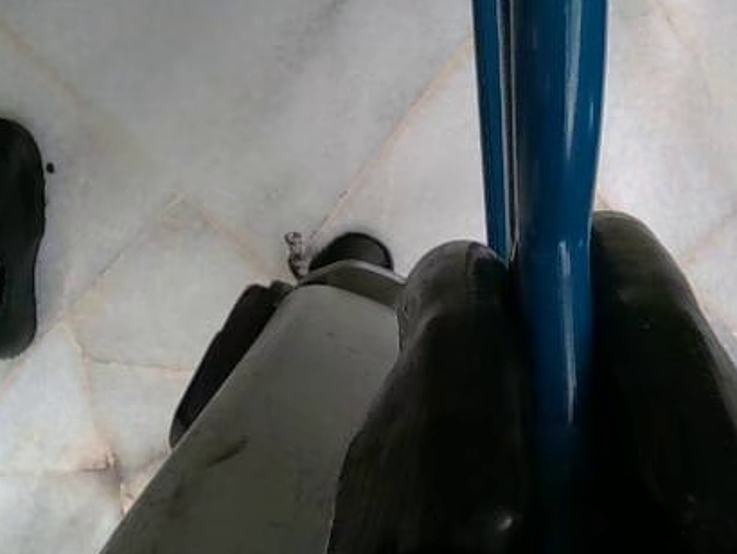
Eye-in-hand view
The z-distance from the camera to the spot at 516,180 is 0.069 meters.
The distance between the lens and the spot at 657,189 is 0.603 meters.
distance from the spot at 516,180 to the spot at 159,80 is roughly 0.574 meters
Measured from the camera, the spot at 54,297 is 0.613 meters away.
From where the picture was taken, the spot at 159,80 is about 0.593 meters away.
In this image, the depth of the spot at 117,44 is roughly 0.591 meters.
